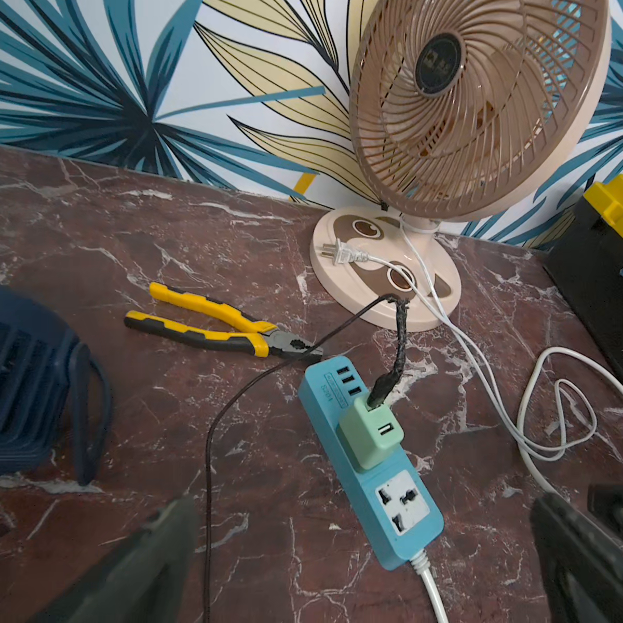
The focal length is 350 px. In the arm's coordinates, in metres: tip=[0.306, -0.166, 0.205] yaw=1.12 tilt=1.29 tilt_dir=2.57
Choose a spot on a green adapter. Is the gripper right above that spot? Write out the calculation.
Green adapter: at (369, 432)
Spot straight below the gripper: (252, 614)
Error right in the picture ≈ 0.049 m
Error up in the picture ≈ 0.086 m
Picture right, in the arm's axes = (cos(yaw), sin(yaw)) = (cos(1.12), sin(1.12)) = (0.436, 0.900)
Picture up, in the arm's axes = (-sin(yaw), cos(yaw)) = (-0.900, 0.436)
Move = error right × picture right + error up × picture up = 0.049 × (0.436, 0.900) + 0.086 × (-0.900, 0.436) = (-0.056, 0.082) m
New position = tip + move = (0.306, -0.166) + (-0.056, 0.082) = (0.250, -0.084) m
Distance to move = √((-0.056)² + 0.082²) = 0.099 m
Lined up (within 0.02 m)? 0.099 ≥ 0.02, so no
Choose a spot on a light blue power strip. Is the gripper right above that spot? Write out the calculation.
Light blue power strip: at (392, 550)
Spot straight below the gripper: (252, 614)
Error right in the picture ≈ 0.085 m
Error up in the picture ≈ 0.033 m
Picture right, in the arm's axes = (cos(yaw), sin(yaw)) = (cos(1.12), sin(1.12)) = (0.436, 0.900)
Picture up, in the arm's axes = (-sin(yaw), cos(yaw)) = (-0.900, 0.436)
Move = error right × picture right + error up × picture up = 0.085 × (0.436, 0.900) + 0.033 × (-0.900, 0.436) = (0.007, 0.091) m
New position = tip + move = (0.306, -0.166) + (0.007, 0.091) = (0.313, -0.075) m
Distance to move = √(0.007² + 0.091²) = 0.091 m
Lined up (within 0.02 m)? 0.091 ≥ 0.02, so no
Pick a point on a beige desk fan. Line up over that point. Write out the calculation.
Beige desk fan: at (475, 107)
Spot straight below the gripper: (252, 614)
Error right in the picture ≈ 0.086 m
Error up in the picture ≈ 0.292 m
Picture right, in the arm's axes = (cos(yaw), sin(yaw)) = (cos(1.12), sin(1.12)) = (0.436, 0.900)
Picture up, in the arm's axes = (-sin(yaw), cos(yaw)) = (-0.900, 0.436)
Move = error right × picture right + error up × picture up = 0.086 × (0.436, 0.900) + 0.292 × (-0.900, 0.436) = (-0.225, 0.205) m
New position = tip + move = (0.306, -0.166) + (-0.225, 0.205) = (0.081, 0.039) m
Distance to move = √((-0.225)² + 0.205²) = 0.304 m
Already lined up (within 0.02 m)? 0.304 ≥ 0.02, so no
